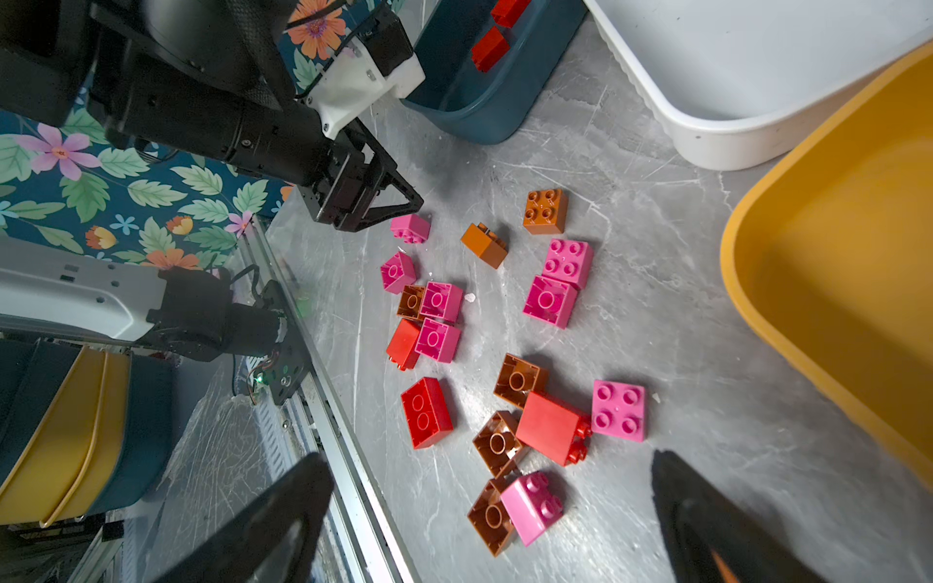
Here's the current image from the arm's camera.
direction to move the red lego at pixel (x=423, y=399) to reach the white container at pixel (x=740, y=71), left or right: right
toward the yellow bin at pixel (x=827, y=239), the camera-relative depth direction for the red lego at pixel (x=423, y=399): closer
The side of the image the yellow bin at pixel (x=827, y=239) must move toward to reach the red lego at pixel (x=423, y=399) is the left.
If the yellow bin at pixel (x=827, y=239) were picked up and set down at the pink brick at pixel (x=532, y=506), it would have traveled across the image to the left.
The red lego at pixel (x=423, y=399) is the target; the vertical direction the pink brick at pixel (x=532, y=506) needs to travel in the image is up.
